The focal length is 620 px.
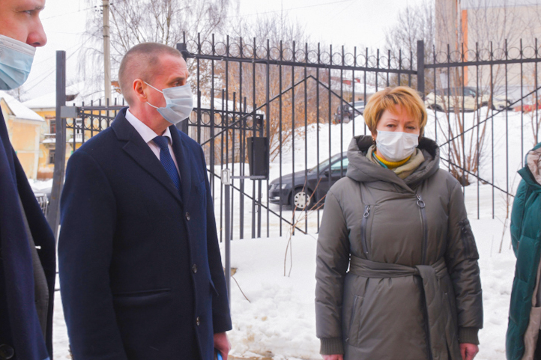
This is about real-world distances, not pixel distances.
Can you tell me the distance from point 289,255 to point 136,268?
4.50m

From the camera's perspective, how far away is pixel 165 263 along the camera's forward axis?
2213 millimetres

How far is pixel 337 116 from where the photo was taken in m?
24.7

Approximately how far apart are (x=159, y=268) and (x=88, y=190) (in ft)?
1.25

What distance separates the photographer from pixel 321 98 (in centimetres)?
2270

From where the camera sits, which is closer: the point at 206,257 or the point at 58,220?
the point at 206,257

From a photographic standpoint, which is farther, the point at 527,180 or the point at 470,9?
the point at 470,9

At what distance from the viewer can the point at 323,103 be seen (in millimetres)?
22088

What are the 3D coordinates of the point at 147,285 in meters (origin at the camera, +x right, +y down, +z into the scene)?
(-0.44, 0.38, 2.18)

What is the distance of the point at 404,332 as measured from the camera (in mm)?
2544

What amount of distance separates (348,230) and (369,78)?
28785 mm

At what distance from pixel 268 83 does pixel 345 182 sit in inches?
155

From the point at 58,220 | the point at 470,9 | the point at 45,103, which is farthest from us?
the point at 45,103

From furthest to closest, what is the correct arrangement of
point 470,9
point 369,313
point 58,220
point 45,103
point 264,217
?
point 45,103, point 264,217, point 470,9, point 58,220, point 369,313

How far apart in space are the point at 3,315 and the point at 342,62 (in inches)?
234

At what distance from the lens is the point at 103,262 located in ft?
6.85

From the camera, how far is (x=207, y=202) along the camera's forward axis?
2.63 m

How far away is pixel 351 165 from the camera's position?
2.84 m

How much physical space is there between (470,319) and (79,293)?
1607mm

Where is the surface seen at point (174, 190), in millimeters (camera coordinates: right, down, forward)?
(-362, 40, 2302)

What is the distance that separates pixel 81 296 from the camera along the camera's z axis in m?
2.05

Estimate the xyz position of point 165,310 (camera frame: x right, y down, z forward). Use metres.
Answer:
(-0.38, 0.47, 2.20)
